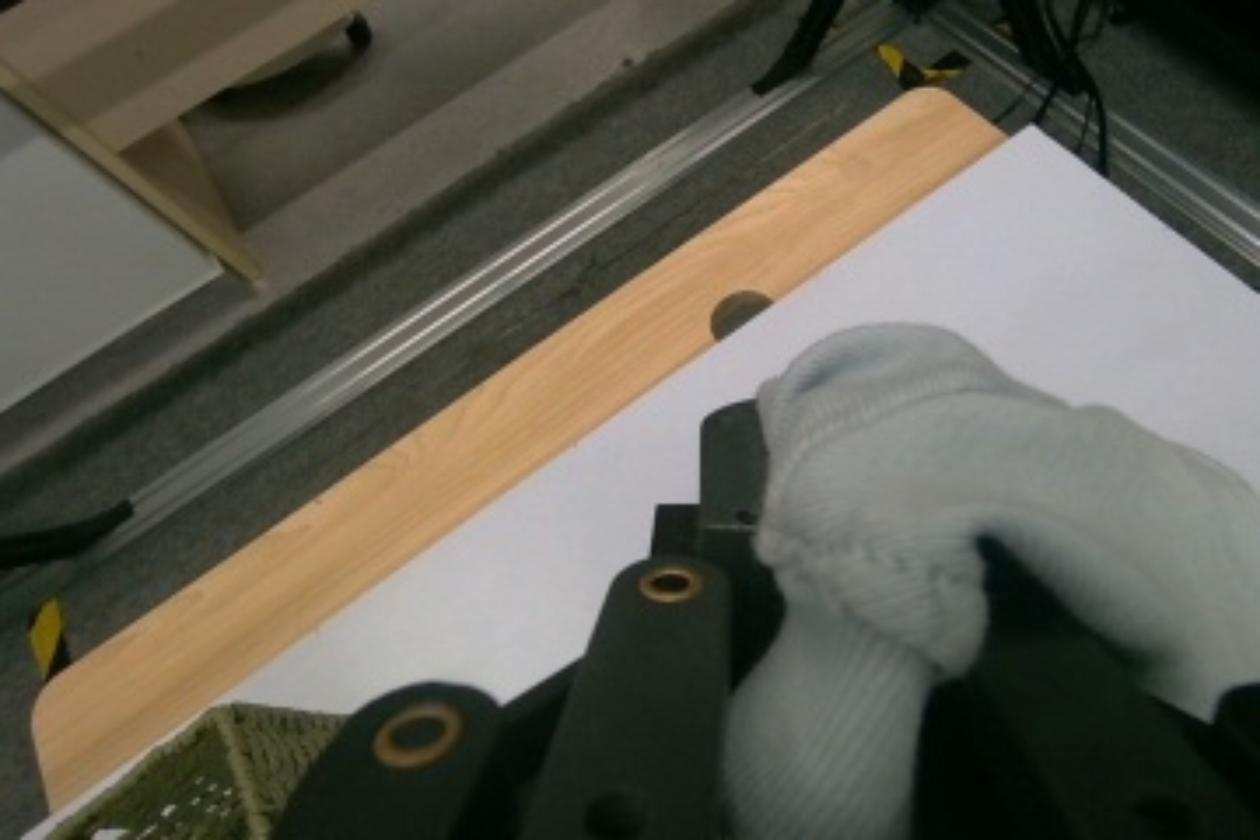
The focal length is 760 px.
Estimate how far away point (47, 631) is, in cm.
120.5
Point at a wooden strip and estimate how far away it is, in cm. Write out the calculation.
Pixel: (190, 652)
Edges: (40, 756), (960, 106)
Apparent size = √((960 - 40)² + (756 - 106)²) = 1126 px
Real size ≈ 78.9 cm
Depth = focal length × real size / apparent size = 760 × 78.9 / 1126 = 53.3 cm
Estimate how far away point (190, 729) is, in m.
0.339
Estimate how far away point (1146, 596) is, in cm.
7.1
